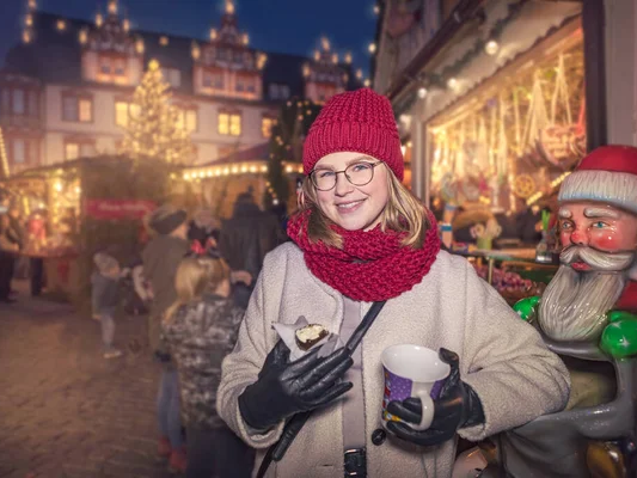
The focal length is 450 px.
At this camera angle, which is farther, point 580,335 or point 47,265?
point 47,265

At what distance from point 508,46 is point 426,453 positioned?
5.43m

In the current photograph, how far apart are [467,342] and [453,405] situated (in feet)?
1.34

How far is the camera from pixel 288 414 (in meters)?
1.44

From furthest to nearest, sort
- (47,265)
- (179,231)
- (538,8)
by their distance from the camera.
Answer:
(47,265) > (179,231) > (538,8)

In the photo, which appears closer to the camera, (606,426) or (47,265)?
(606,426)

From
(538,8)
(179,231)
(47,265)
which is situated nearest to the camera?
(538,8)

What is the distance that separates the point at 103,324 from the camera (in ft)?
24.6

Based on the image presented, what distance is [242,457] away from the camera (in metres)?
3.57

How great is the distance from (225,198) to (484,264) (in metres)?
20.4

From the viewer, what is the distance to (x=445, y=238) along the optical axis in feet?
14.3

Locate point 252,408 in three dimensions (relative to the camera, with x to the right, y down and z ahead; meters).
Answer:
(-0.22, 0.56, 1.50)

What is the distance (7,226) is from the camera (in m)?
12.8

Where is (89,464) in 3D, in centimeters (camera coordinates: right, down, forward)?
(-214, 210, 423)

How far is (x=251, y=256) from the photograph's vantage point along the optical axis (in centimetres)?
758

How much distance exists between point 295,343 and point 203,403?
2.39m

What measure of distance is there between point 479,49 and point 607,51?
101 inches

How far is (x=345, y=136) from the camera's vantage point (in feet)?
5.81

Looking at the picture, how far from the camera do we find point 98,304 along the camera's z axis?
740 centimetres

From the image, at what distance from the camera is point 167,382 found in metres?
4.35

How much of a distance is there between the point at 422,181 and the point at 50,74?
3518cm

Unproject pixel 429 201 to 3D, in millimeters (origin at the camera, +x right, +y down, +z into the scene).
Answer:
(2398, -811, 9574)

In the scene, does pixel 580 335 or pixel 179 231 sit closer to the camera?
pixel 580 335
